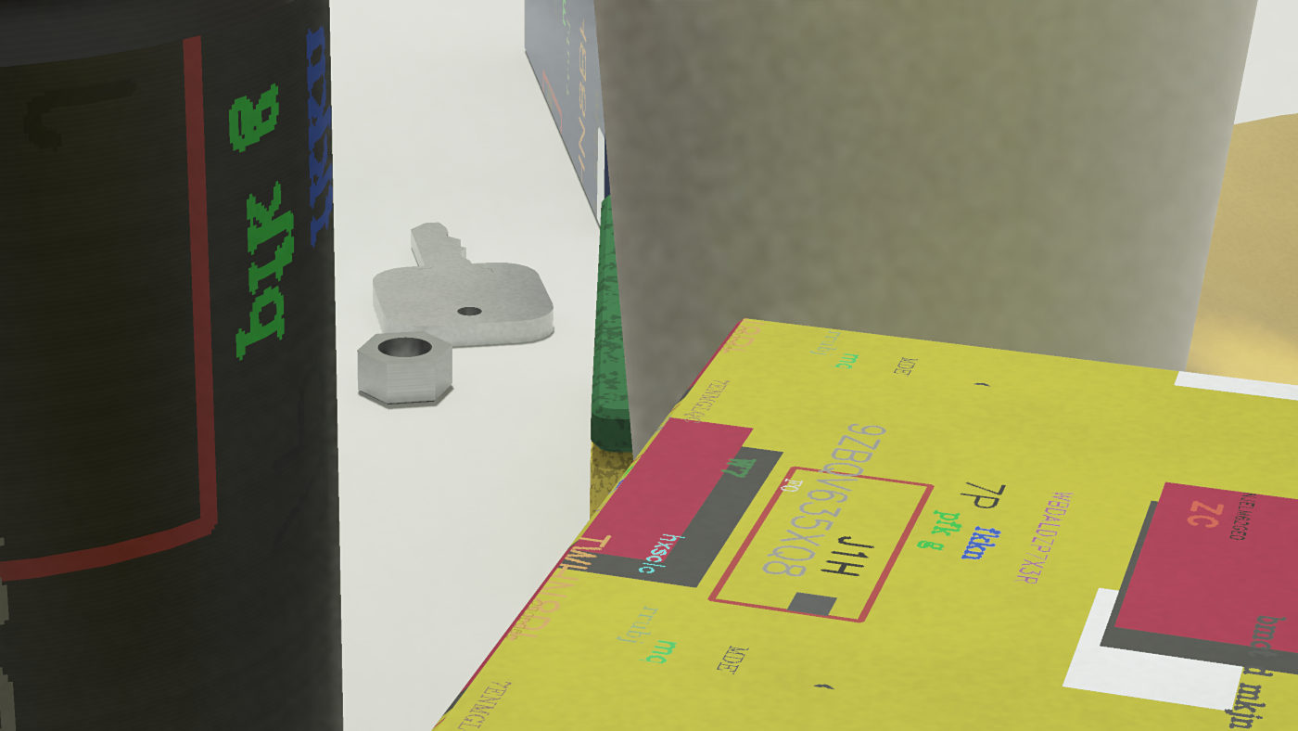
Of the spot at (1142,222) and the key seen at (461,295), nearest the camera position is the spot at (1142,222).
Seen from the camera, the spot at (950,482) lies at a depth of 23.9 cm.
In the comparison between the spot at (958,339) and the nut seen at (404,367), the closer to the camera is the spot at (958,339).
